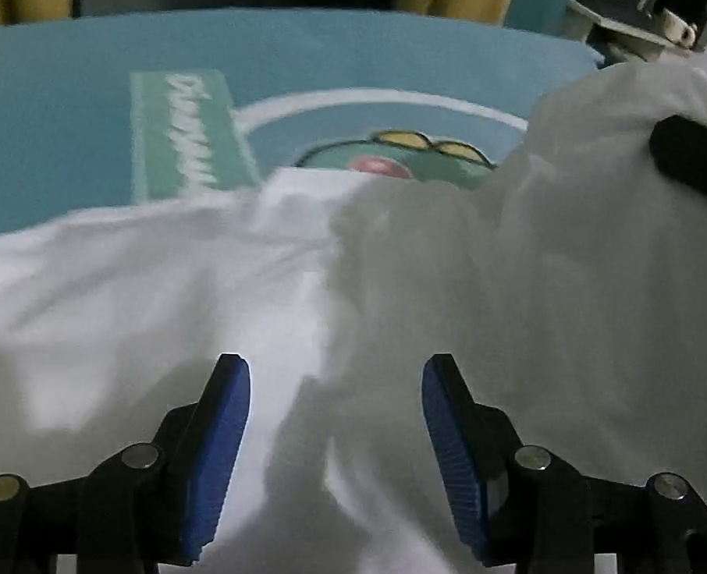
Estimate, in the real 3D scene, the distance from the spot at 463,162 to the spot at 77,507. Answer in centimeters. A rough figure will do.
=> About 28 cm apart.
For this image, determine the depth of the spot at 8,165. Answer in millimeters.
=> It's 205 mm away.
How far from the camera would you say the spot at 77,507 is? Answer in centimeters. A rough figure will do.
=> I'd say 7 cm.
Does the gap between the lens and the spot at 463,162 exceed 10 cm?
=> Yes.
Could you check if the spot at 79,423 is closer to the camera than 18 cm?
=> Yes.
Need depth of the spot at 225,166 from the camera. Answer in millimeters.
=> It's about 245 mm away.
